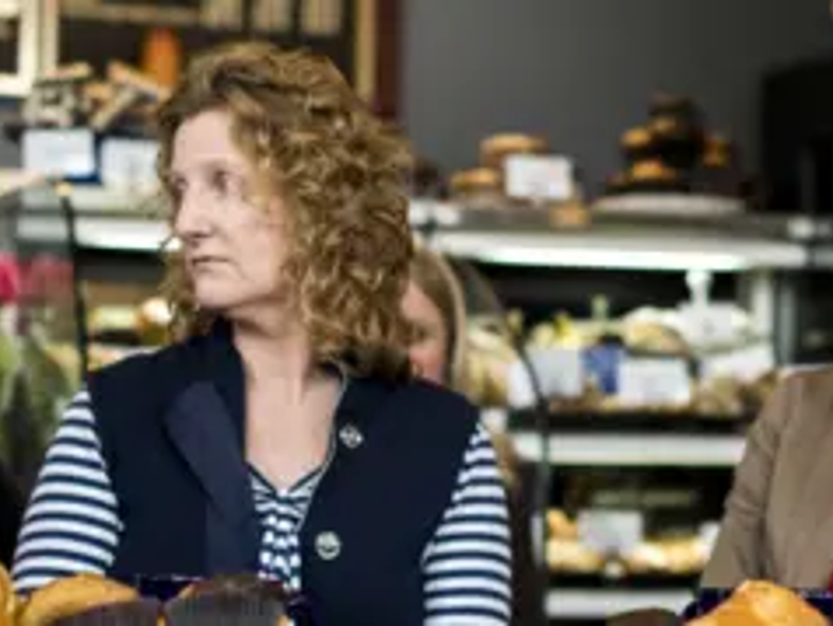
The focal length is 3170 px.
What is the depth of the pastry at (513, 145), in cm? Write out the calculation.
Edges: (478, 158), (547, 138)
Physical size ~ 17.7 cm
Size in pixels = sqrt((547 - 478)**2 + (158 - 138)**2) = 72 px
Depth = focal length * physical size / size in pixels = 3170 * 17.7 / 72 = 779.3 cm
